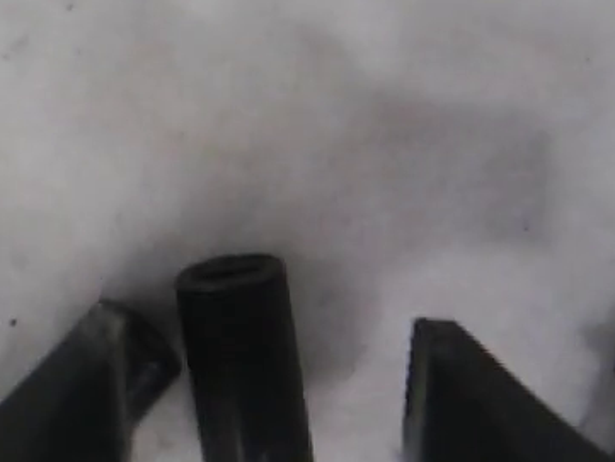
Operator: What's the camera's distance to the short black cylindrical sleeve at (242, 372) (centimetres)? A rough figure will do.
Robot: 13 centimetres.
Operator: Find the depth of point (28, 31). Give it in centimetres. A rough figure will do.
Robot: 13 centimetres.
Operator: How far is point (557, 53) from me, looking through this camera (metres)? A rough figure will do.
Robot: 0.15 metres.
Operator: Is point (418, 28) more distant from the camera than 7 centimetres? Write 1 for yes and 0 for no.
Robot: 1
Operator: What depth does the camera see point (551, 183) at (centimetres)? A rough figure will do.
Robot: 15 centimetres.
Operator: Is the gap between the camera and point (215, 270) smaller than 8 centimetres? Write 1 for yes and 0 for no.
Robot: 0
